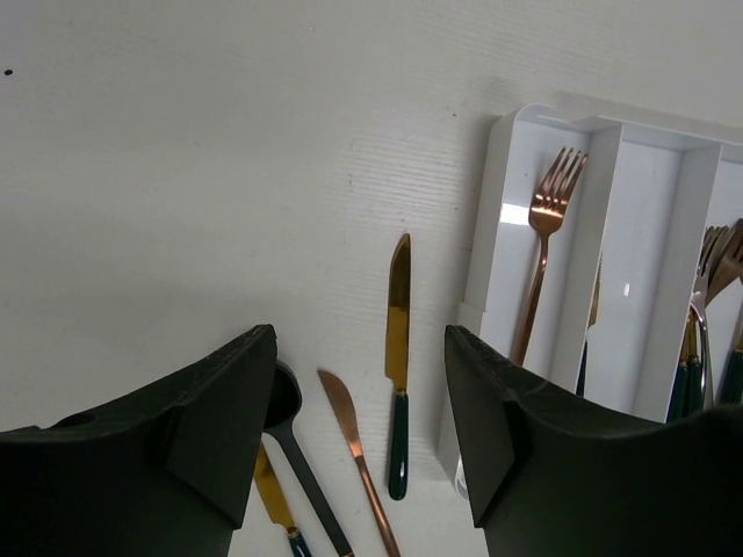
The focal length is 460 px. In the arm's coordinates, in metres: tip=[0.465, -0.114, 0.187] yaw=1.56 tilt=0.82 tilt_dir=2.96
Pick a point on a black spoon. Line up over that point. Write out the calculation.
Black spoon: pixel (285, 405)
Spot straight below the gripper: (322, 287)
Error right in the image ≈ -0.027 m
Error up in the image ≈ -0.077 m
Image right, in the arm's axes = (cos(yaw), sin(yaw)) = (cos(1.56), sin(1.56)) = (0.011, 1.000)
Image up, in the arm's axes = (-sin(yaw), cos(yaw)) = (-1.000, 0.011)
Move = error right × image right + error up × image up = -0.027 × (0.011, 1.000) + (-0.077) × (-1.000, 0.011) = (0.077, -0.028) m
Goal = tip + move = (0.465, -0.114) + (0.077, -0.028) = (0.542, -0.142) m
Distance to move = √(0.077² + (-0.028)²) = 0.082 m
Lined up to begin with (within 0.02 m)? 0.082 ≥ 0.02, so no
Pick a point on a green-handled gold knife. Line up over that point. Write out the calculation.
Green-handled gold knife: pixel (398, 302)
Spot straight below the gripper: (322, 287)
Error right in the image ≈ 0.054 m
Error up in the image ≈ -0.011 m
Image right, in the arm's axes = (cos(yaw), sin(yaw)) = (cos(1.56), sin(1.56)) = (0.011, 1.000)
Image up, in the arm's axes = (-sin(yaw), cos(yaw)) = (-1.000, 0.011)
Move = error right × image right + error up × image up = 0.054 × (0.011, 1.000) + (-0.011) × (-1.000, 0.011) = (0.012, 0.054) m
Goal = tip + move = (0.465, -0.114) + (0.012, 0.054) = (0.477, -0.060) m
Distance to move = √(0.012² + 0.054²) = 0.055 m
Lined up to begin with (within 0.02 m)? 0.055 ≥ 0.02, so no
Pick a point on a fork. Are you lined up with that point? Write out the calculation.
Fork: pixel (555, 188)
Spot straight below the gripper: (322, 287)
Error right in the image ≈ 0.168 m
Error up in the image ≈ 0.070 m
Image right, in the arm's axes = (cos(yaw), sin(yaw)) = (cos(1.56), sin(1.56)) = (0.011, 1.000)
Image up, in the arm's axes = (-sin(yaw), cos(yaw)) = (-1.000, 0.011)
Move = error right × image right + error up × image up = 0.168 × (0.011, 1.000) + 0.070 × (-1.000, 0.011) = (-0.068, 0.169) m
Goal = tip + move = (0.465, -0.114) + (-0.068, 0.169) = (0.397, 0.055) m
Distance to move = √((-0.068)² + 0.169²) = 0.182 m
Lined up (within 0.02 m)? 0.182 ≥ 0.02, so no
